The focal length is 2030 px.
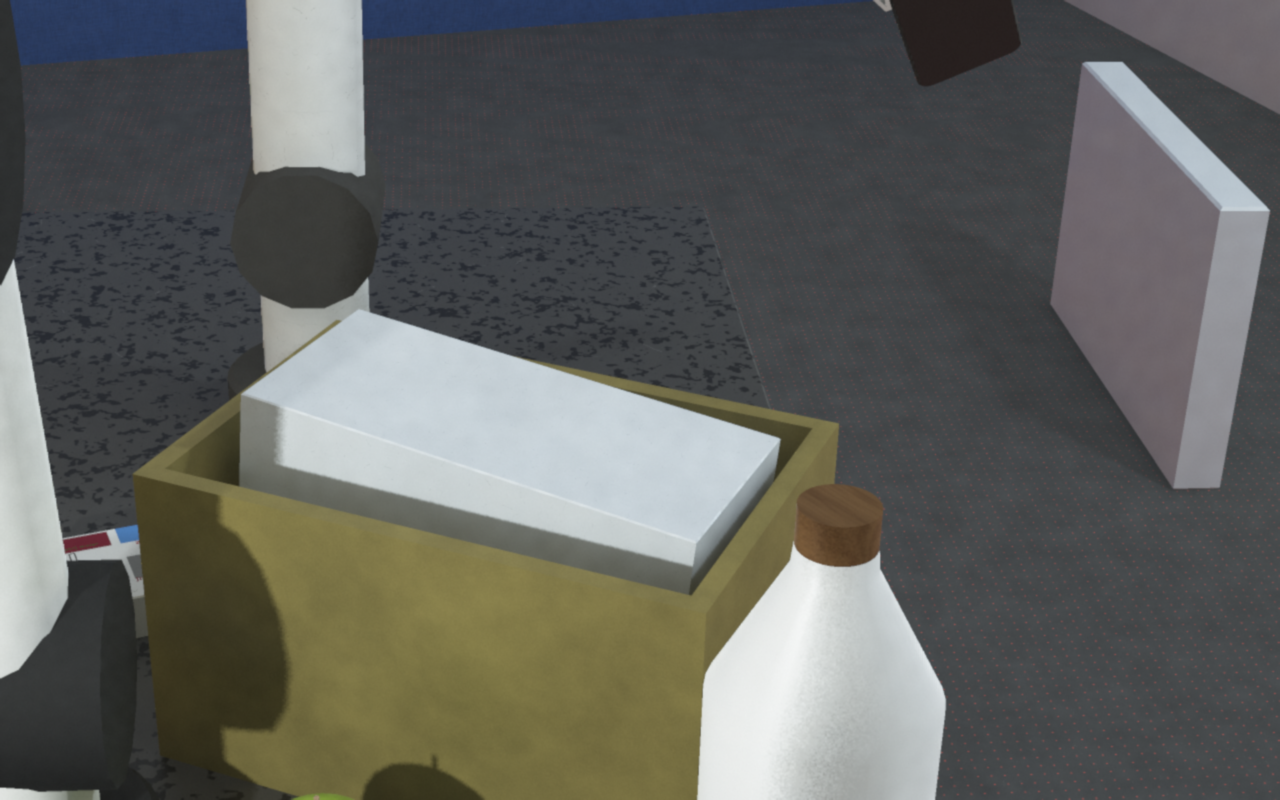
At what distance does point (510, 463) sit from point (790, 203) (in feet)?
8.747

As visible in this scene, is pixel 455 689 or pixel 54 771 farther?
pixel 455 689

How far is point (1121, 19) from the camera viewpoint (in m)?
4.612

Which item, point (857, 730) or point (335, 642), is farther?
point (335, 642)

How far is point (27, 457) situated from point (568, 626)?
0.830ft

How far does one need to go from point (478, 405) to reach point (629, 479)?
0.318 ft

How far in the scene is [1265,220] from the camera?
99.85 inches

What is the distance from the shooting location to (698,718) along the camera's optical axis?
3.032 feet

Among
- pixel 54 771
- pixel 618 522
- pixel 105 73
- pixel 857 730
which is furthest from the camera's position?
pixel 105 73

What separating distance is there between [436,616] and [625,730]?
4.10 inches

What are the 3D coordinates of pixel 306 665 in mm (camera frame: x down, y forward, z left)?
(131, 1004, 165)

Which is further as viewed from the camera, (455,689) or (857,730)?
(455,689)

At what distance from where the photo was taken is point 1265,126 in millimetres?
4050

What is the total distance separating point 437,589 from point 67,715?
0.176 metres

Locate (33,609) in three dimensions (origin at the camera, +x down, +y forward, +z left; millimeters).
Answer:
(89, 867, 259)

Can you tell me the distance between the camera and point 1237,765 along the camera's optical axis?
2.172 metres

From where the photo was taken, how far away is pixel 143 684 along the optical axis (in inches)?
44.44

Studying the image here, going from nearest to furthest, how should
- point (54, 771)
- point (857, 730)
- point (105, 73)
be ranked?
1. point (857, 730)
2. point (54, 771)
3. point (105, 73)

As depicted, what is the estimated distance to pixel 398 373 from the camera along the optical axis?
1049 millimetres

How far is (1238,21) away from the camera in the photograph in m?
4.207

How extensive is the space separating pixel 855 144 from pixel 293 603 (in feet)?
9.881

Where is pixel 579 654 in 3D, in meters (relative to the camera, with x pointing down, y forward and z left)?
(0.117, 0.935, 0.028)

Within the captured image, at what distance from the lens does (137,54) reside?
13.913ft
